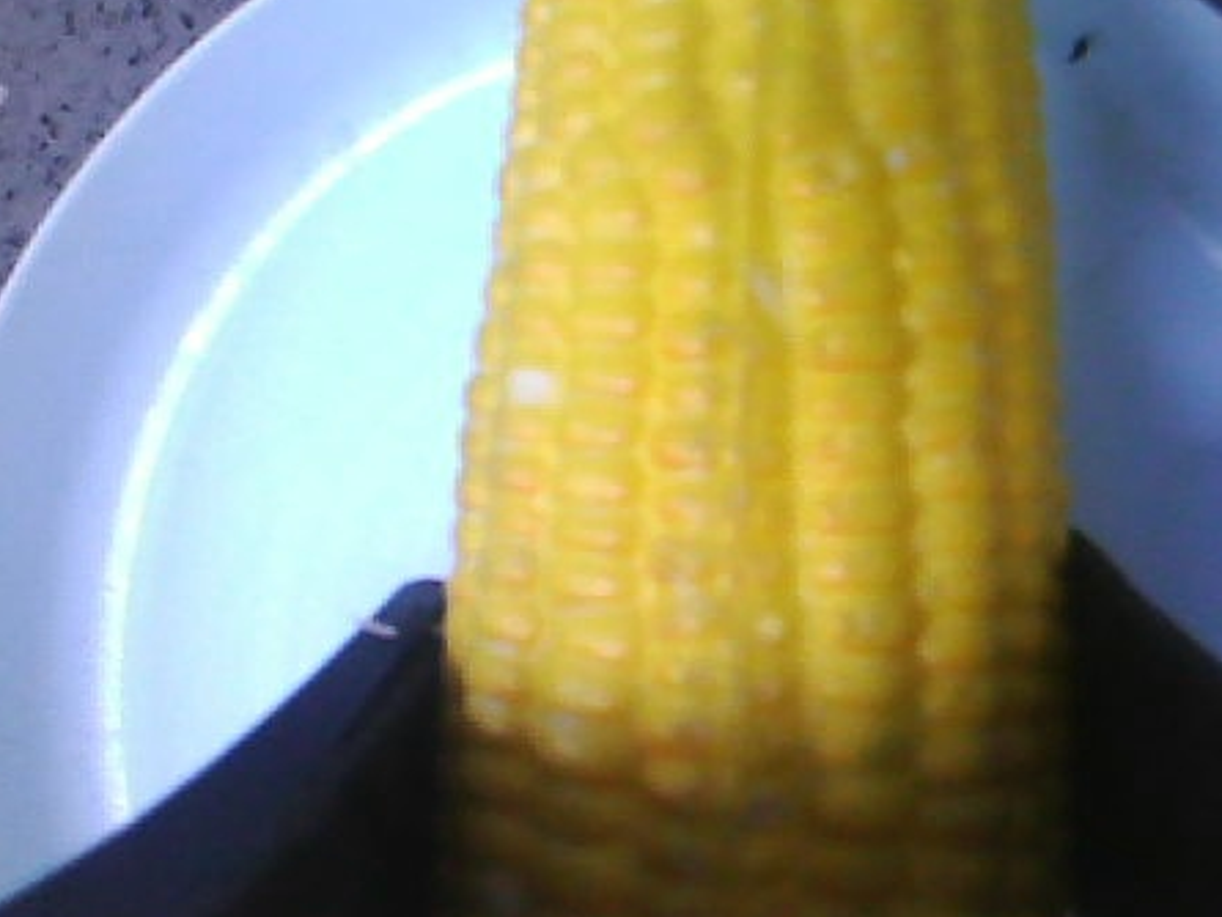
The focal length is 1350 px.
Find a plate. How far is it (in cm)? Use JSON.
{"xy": [199, 470], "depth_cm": 17.6}
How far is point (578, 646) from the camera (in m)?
0.098
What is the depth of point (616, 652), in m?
0.097
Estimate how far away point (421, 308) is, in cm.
17.1
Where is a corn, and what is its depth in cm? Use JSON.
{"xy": [753, 641], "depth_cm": 9.6}
